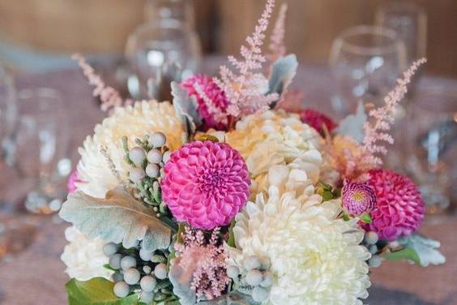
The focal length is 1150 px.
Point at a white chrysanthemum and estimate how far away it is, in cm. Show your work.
Position in the image: (113, 142)
Endpoints: (77, 183), (170, 104)
Span in the image = sqrt((170 - 77)^2 + (183 - 104)^2) = 122 px
Real span ≈ 11.3 cm
Depth = focal length * real span / span in the image = 1150 * 11.3 / 122 = 106.5 cm
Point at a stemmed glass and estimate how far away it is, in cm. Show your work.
Position in the image: (365, 66)
Endpoints: (339, 113), (385, 28)
Span in the image = sqrt((385 - 339)^2 + (113 - 28)^2) = 97 px
Real span ≈ 13.4 cm
Depth = focal length * real span / span in the image = 1150 * 13.4 / 97 = 158.9 cm
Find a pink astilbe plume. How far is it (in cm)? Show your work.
Position in the image: (386, 117)
Endpoints: (367, 161), (419, 59)
Span in the image = sqrt((419 - 367)^2 + (161 - 59)^2) = 114 px
Real span ≈ 10.5 cm
Depth = focal length * real span / span in the image = 1150 * 10.5 / 114 = 105.9 cm
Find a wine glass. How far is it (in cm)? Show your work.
Position in the image: (40, 148)
Endpoints: (40, 88), (42, 212)
Span in the image = sqrt((42 - 40)^2 + (212 - 88)^2) = 124 px
Real span ≈ 16.8 cm
Depth = focal length * real span / span in the image = 1150 * 16.8 / 124 = 155.8 cm
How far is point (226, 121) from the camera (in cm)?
110.7
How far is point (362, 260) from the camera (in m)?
1.000
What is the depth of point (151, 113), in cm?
107.0
